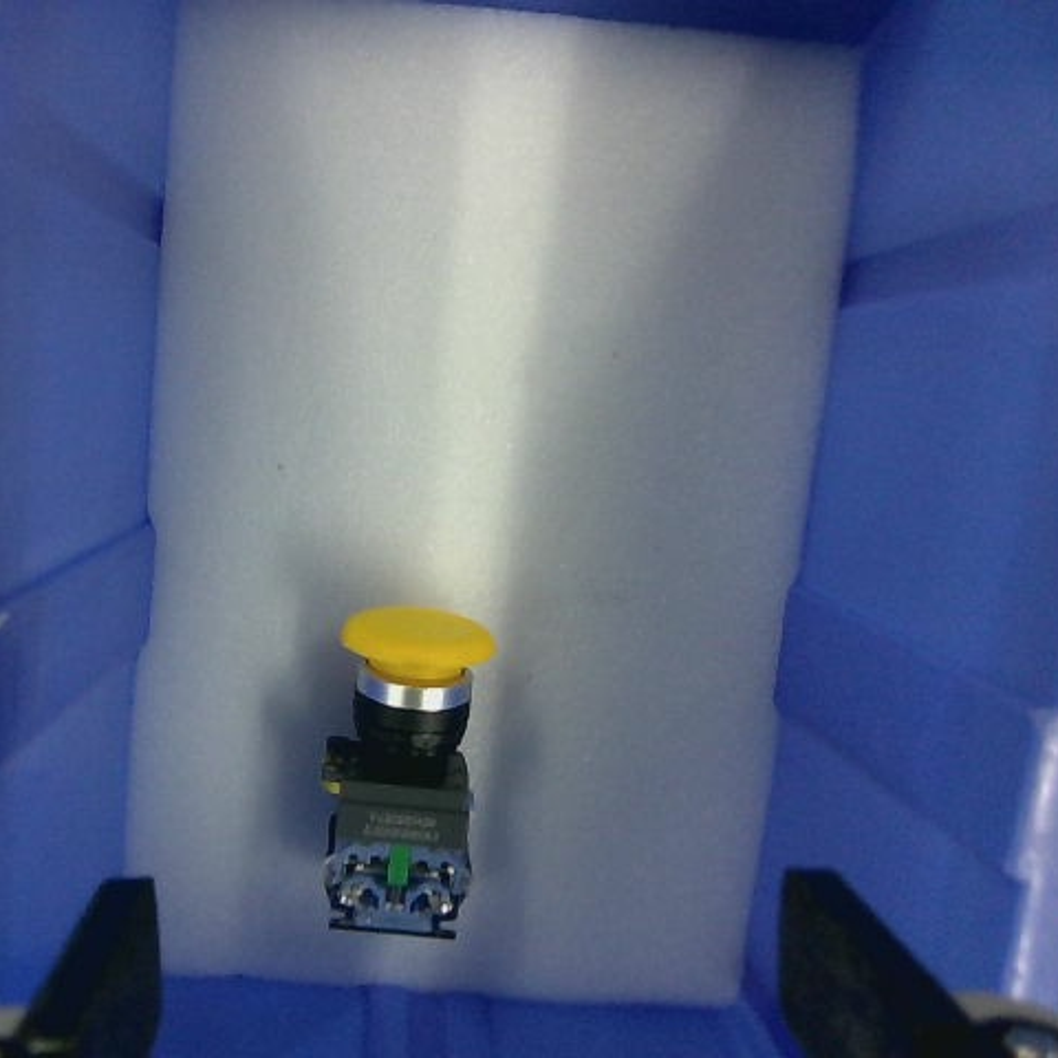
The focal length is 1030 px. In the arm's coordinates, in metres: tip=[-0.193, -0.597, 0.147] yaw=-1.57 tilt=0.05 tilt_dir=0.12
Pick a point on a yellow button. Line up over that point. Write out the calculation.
Yellow button: at (411, 644)
Going straight down, the gripper lands at: (440, 744)
Error right in the image ≈ -0.006 m
Error up in the image ≈ 0.023 m
Image right, in the arm's axes = (cos(yaw), sin(yaw)) = (cos(-1.57), sin(-1.57)) = (0.001, -1.000)
Image up, in the arm's axes = (-sin(yaw), cos(yaw)) = (1.000, 0.001)
Move = error right × image right + error up × image up = -0.006 × (0.001, -1.000) + 0.023 × (1.000, 0.001) = (0.023, 0.006) m
Target = tip + move = (-0.193, -0.597) + (0.023, 0.006) = (-0.170, -0.591) m
Distance to move = √(0.023² + 0.006²) = 0.024 m
Lined up before the move (within 0.02 m)? 0.024 ≥ 0.02, so no
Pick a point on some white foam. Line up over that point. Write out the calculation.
White foam: at (503, 265)
Going straight down, the gripper lands at: (440, 744)
Error right in the image ≈ 0.019 m
Error up in the image ≈ 0.118 m
Image right, in the arm's axes = (cos(yaw), sin(yaw)) = (cos(-1.57), sin(-1.57)) = (0.001, -1.000)
Image up, in the arm's axes = (-sin(yaw), cos(yaw)) = (1.000, 0.001)
Move = error right × image right + error up × image up = 0.019 × (0.001, -1.000) + 0.118 × (1.000, 0.001) = (0.118, -0.019) m
Target = tip + move = (-0.193, -0.597) + (0.118, -0.019) = (-0.075, -0.616) m
Distance to move = √(0.118² + (-0.019)²) = 0.120 m
Lined up before the move (within 0.02 m)? 0.120 ≥ 0.02, so no
